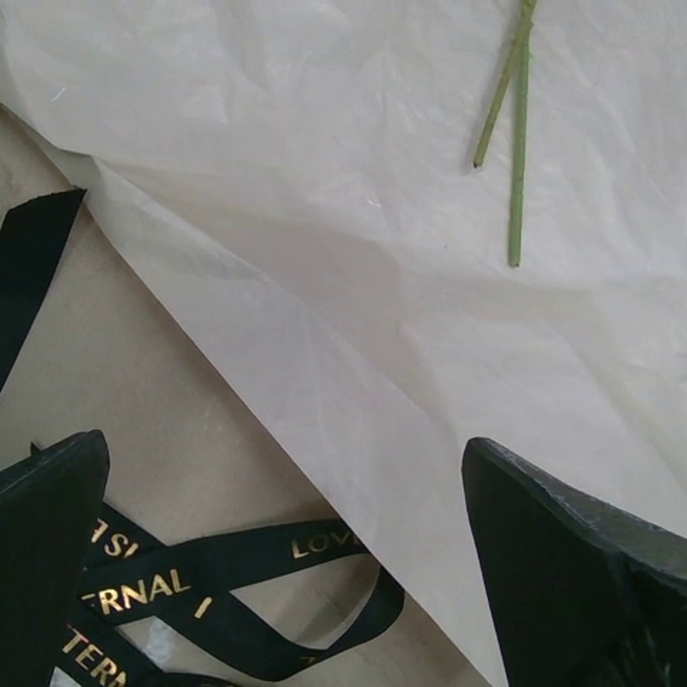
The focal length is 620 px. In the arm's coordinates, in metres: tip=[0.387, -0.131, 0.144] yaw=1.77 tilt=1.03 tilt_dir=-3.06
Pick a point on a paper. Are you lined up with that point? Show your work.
Paper: at (666, 358)
Where the gripper would land if it went straight down: (238, 451)
Gap right in the image ≈ 0.223 m
Gap up in the image ≈ 0.051 m
Image right, in the arm's axes = (cos(yaw), sin(yaw)) = (cos(1.77), sin(1.77)) = (-0.198, 0.980)
Image up, in the arm's axes = (-sin(yaw), cos(yaw)) = (-0.980, -0.198)
Move = gap right · image right + gap up · image up = 0.223 · (-0.198, 0.980) + 0.051 · (-0.980, -0.198) = (-0.094, 0.208) m
Goal = tip + move = (0.387, -0.131) + (-0.094, 0.208) = (0.293, 0.077) m
Distance to move = √((-0.094)² + 0.208²) = 0.228 m
Lined up (within 0.02 m)? 0.228 ≥ 0.02, so no
